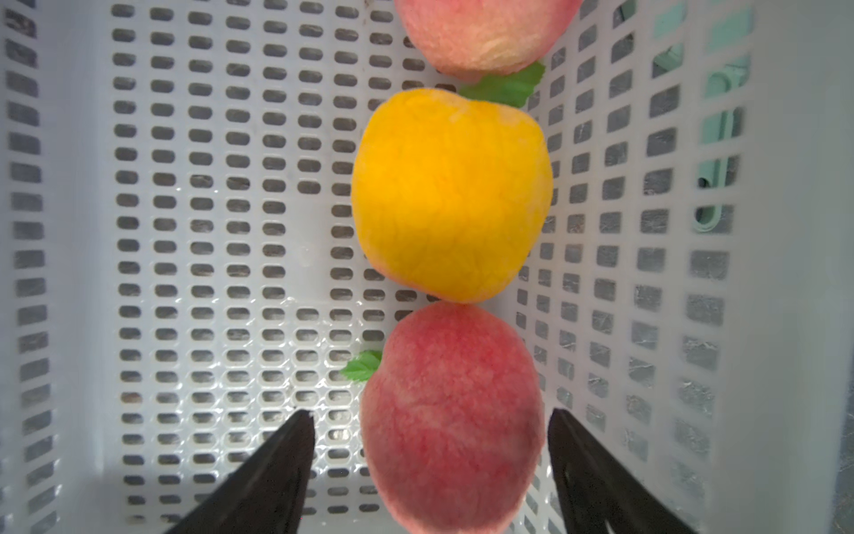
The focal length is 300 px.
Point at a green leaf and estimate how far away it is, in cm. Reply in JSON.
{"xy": [360, 370], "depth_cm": 14.3}
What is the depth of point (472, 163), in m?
0.084
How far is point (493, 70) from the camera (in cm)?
10.6
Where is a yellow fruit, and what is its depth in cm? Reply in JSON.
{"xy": [452, 171], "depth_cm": 8.4}
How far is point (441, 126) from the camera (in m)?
0.085
